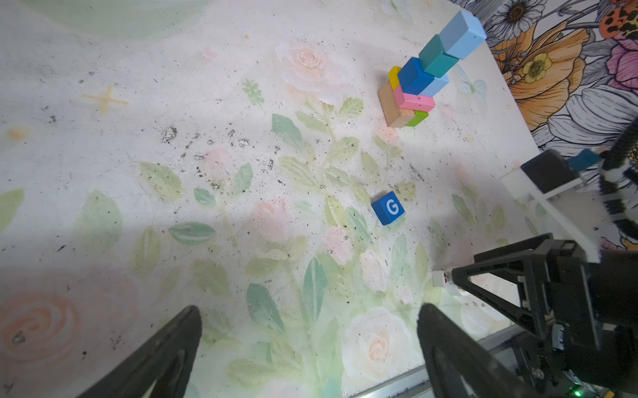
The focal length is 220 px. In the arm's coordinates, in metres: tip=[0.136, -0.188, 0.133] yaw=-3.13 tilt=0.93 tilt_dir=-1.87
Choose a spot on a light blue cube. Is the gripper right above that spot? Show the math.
Light blue cube: pixel (464, 35)
Spot straight below the gripper: (255, 307)
Error right in the image ~ 0.180 m
Error up in the image ~ 0.255 m
Image right, in the arm's axes = (cos(yaw), sin(yaw)) = (cos(-3.13), sin(-3.13)) = (-1.000, -0.012)
Image up, in the arm's axes = (-sin(yaw), cos(yaw)) = (0.012, -1.000)
Move = error right * image right + error up * image up = 0.180 * (-1.000, -0.012) + 0.255 * (0.012, -1.000) = (-0.177, -0.257) m
Target = tip + move = (0.136, -0.188) + (-0.177, -0.257) = (-0.041, -0.445) m
Length of the move = sqrt((-0.177)**2 + (-0.257)**2) = 0.312 m
Lined up (within 0.02 m)? 0.312 >= 0.02, so no
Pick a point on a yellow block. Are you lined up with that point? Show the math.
Yellow block: pixel (395, 69)
Spot straight below the gripper: (255, 307)
Error right in the image ~ 0.165 m
Error up in the image ~ 0.290 m
Image right, in the arm's axes = (cos(yaw), sin(yaw)) = (cos(-3.13), sin(-3.13)) = (-1.000, -0.012)
Image up, in the arm's axes = (-sin(yaw), cos(yaw)) = (0.012, -1.000)
Move = error right * image right + error up * image up = 0.165 * (-1.000, -0.012) + 0.290 * (0.012, -1.000) = (-0.162, -0.292) m
Target = tip + move = (0.136, -0.188) + (-0.162, -0.292) = (-0.026, -0.480) m
Length of the move = sqrt((-0.162)**2 + (-0.292)**2) = 0.334 m
Lined up (within 0.02 m)? 0.334 >= 0.02, so no
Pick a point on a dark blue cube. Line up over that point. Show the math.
Dark blue cube: pixel (388, 209)
Spot straight below the gripper: (255, 307)
Error right in the image ~ 0.147 m
Error up in the image ~ 0.098 m
Image right, in the arm's axes = (cos(yaw), sin(yaw)) = (cos(-3.13), sin(-3.13)) = (-1.000, -0.012)
Image up, in the arm's axes = (-sin(yaw), cos(yaw)) = (0.012, -1.000)
Move = error right * image right + error up * image up = 0.147 * (-1.000, -0.012) + 0.098 * (0.012, -1.000) = (-0.146, -0.100) m
Target = tip + move = (0.136, -0.188) + (-0.146, -0.100) = (-0.010, -0.288) m
Length of the move = sqrt((-0.146)**2 + (-0.100)**2) = 0.177 m
Lined up before moving (within 0.02 m)? 0.177 >= 0.02, so no
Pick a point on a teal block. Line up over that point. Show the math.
Teal block: pixel (437, 62)
Spot straight below the gripper: (255, 307)
Error right in the image ~ 0.182 m
Error up in the image ~ 0.257 m
Image right, in the arm's axes = (cos(yaw), sin(yaw)) = (cos(-3.13), sin(-3.13)) = (-1.000, -0.012)
Image up, in the arm's axes = (-sin(yaw), cos(yaw)) = (0.012, -1.000)
Move = error right * image right + error up * image up = 0.182 * (-1.000, -0.012) + 0.257 * (0.012, -1.000) = (-0.179, -0.259) m
Target = tip + move = (0.136, -0.188) + (-0.179, -0.259) = (-0.043, -0.447) m
Length of the move = sqrt((-0.179)**2 + (-0.259)**2) = 0.315 m
Lined up before moving (within 0.02 m)? 0.315 >= 0.02, so no
